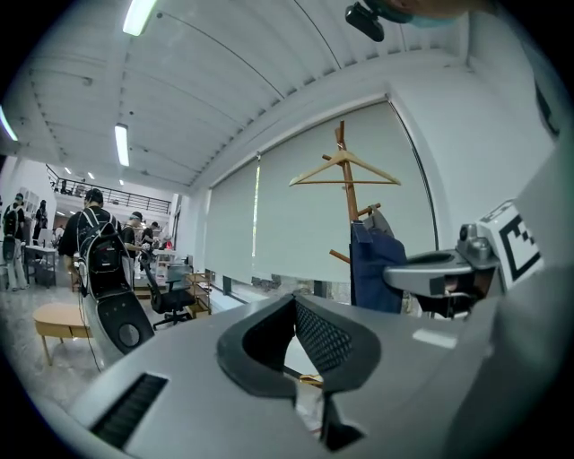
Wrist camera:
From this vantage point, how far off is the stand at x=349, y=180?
0.474m

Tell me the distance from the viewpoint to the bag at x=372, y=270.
0.153m

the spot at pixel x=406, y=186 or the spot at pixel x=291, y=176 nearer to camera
The spot at pixel x=406, y=186

